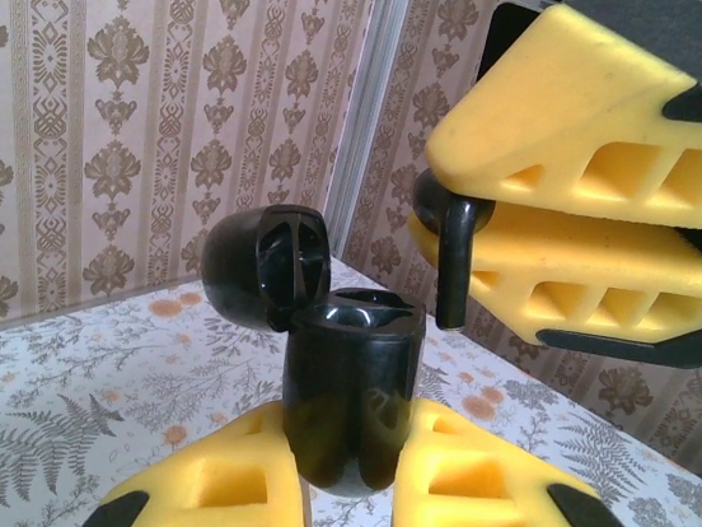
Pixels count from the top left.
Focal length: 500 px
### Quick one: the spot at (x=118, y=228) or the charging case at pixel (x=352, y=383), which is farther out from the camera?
The spot at (x=118, y=228)

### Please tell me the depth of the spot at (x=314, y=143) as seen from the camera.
82.7 centimeters

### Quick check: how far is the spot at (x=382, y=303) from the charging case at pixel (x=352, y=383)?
2.1 centimeters

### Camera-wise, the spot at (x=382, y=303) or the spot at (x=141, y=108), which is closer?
The spot at (x=382, y=303)

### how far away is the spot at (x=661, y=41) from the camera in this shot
7.9 centimeters

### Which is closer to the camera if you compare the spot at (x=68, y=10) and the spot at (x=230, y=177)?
The spot at (x=68, y=10)

